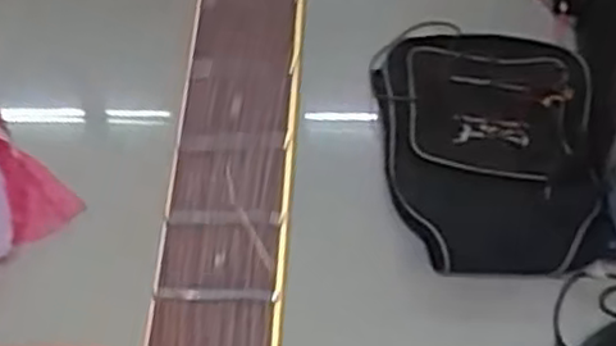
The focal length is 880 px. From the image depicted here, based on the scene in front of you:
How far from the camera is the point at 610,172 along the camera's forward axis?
1.74 meters

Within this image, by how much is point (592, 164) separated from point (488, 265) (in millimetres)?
322

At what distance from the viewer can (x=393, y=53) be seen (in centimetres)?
201.7

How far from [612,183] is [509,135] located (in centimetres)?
24.8

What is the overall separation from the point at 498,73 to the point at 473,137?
0.868ft

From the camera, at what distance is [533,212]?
1.72 meters

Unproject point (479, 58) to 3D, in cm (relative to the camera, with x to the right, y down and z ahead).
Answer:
(40.4, -27.0, 207.5)

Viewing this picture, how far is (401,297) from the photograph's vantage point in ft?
5.29

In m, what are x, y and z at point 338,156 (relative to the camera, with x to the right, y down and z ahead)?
(0.062, -0.032, 1.781)

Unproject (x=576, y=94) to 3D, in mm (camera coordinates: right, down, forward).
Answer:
(595, -174, 1946)

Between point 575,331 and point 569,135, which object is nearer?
point 575,331

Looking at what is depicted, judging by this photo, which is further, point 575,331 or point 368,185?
point 368,185

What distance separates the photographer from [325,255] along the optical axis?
1.64 m

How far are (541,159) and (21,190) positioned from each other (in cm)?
106.3

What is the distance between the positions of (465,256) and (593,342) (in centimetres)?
28.1

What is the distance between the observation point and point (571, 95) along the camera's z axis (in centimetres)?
195.3

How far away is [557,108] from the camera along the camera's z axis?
6.353 feet

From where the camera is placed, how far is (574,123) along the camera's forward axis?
190.8 cm

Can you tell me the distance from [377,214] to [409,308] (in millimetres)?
204

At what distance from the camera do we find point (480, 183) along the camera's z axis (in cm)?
176.3

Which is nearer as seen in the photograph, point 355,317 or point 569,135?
point 355,317
